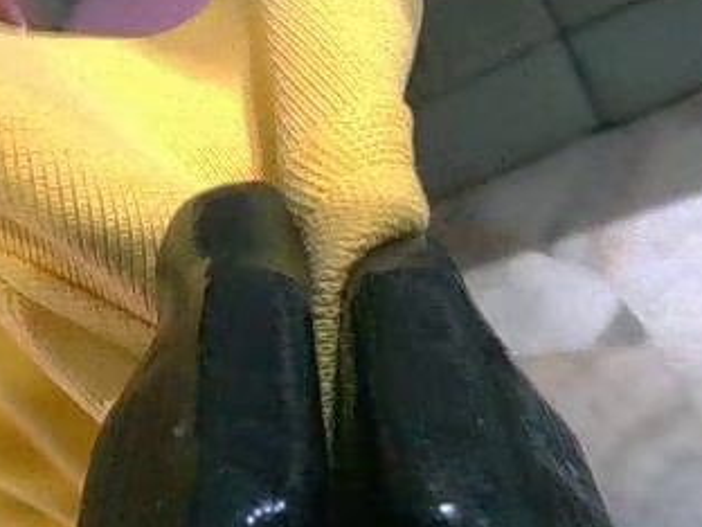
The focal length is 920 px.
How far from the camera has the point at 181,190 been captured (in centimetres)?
10.2

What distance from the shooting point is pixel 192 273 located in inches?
2.95

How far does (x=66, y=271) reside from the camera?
10.4 cm

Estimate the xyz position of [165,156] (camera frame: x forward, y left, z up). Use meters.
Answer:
(0.108, 0.023, 0.013)

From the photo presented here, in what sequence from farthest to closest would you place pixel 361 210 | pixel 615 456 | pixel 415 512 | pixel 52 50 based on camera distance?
pixel 615 456
pixel 52 50
pixel 361 210
pixel 415 512

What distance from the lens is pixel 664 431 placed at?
0.94m

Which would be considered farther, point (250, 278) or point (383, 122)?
point (383, 122)

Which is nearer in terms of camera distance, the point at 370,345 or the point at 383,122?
the point at 370,345

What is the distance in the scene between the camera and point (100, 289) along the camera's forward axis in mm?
103

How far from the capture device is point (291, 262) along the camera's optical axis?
0.08 m

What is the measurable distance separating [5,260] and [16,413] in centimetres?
6.5

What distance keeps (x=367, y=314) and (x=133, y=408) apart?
0.02m

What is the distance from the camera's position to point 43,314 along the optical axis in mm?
110

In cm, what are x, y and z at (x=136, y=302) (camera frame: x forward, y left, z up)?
(10.0, 2.4, -0.4)

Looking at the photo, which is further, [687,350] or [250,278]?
[687,350]

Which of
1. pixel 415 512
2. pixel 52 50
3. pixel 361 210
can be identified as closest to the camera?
pixel 415 512

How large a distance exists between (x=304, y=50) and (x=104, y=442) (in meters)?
0.06

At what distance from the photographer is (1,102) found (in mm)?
98

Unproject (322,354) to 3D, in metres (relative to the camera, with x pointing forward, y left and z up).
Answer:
(0.080, 0.003, -0.008)

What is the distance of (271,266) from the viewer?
0.250 feet

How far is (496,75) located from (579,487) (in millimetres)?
967
